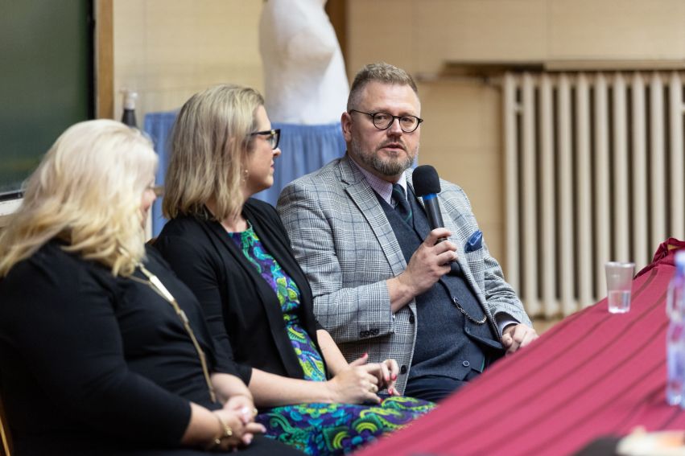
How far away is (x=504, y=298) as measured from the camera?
5.66 m

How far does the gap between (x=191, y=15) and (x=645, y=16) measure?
2760 millimetres

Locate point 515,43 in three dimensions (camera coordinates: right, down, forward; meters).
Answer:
(0.94, -1.00, 11.52)

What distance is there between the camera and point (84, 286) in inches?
136

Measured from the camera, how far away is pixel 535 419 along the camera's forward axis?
294cm

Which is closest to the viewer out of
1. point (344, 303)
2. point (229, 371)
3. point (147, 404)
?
point (147, 404)

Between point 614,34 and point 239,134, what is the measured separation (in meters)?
7.20

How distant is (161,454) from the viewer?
11.5 ft

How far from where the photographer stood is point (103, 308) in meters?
3.47

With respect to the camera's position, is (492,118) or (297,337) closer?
(297,337)

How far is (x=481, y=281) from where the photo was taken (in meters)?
5.66

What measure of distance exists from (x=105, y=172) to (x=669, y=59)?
8141mm

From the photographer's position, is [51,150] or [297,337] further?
[297,337]

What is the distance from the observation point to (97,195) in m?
3.61

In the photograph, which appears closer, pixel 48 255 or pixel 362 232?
pixel 48 255

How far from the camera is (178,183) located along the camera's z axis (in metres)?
4.51

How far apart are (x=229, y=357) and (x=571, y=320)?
0.73m

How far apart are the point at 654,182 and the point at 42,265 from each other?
8.37m

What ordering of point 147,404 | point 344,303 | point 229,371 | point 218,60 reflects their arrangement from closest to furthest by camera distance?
point 147,404 < point 229,371 < point 344,303 < point 218,60

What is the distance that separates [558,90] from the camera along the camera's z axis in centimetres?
1146

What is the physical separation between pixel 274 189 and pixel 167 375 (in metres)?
4.61

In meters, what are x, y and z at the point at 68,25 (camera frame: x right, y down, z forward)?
(-0.89, -0.66, 6.93)

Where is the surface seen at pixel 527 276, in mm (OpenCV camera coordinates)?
(1018, 265, 11685)
